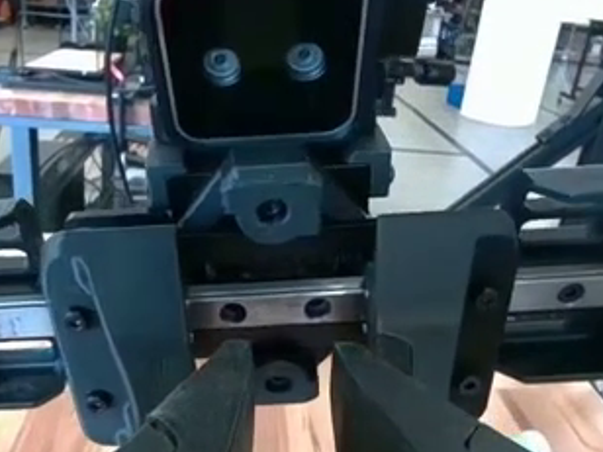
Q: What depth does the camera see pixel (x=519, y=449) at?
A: Pixel (x=519, y=449) sits about 0.070 m away.
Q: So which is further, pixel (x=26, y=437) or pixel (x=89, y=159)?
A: Pixel (x=89, y=159) lies farther out.
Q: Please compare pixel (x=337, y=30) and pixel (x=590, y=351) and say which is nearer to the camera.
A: Pixel (x=337, y=30) is nearer the lens.
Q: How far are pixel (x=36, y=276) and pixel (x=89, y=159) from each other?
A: I get 2.452 m.
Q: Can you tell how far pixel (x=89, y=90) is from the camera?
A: The camera is 1.605 m from pixel (x=89, y=90).
